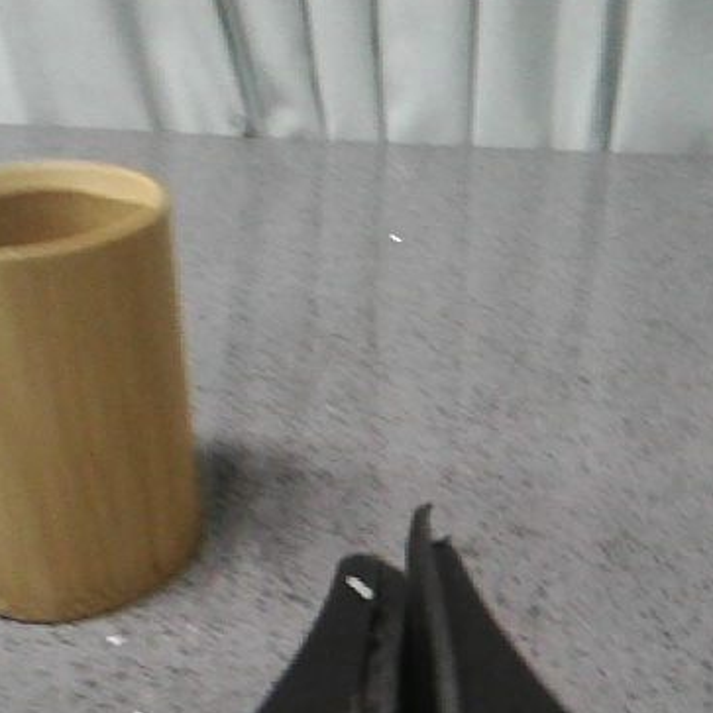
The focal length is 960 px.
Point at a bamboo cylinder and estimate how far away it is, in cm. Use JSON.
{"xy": [32, 274], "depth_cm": 25.7}
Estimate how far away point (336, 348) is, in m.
0.476
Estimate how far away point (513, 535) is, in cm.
35.0
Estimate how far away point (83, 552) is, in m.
0.303
